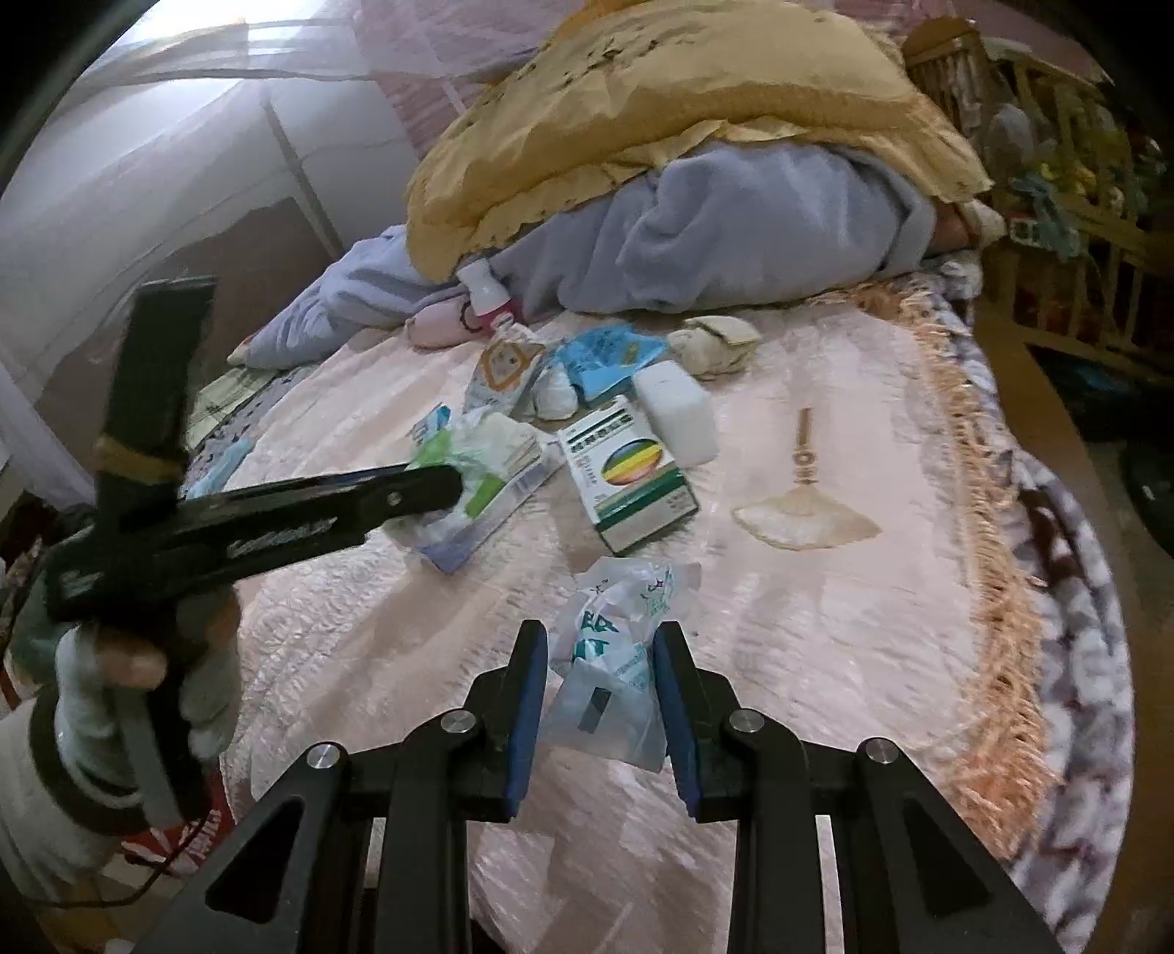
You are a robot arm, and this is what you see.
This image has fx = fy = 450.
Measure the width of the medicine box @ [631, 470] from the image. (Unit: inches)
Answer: Approx. 2.0in
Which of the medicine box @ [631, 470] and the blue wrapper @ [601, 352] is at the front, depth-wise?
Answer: The medicine box
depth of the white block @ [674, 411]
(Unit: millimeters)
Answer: Approx. 226mm
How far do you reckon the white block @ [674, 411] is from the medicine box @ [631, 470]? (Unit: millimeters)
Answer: Approx. 38mm
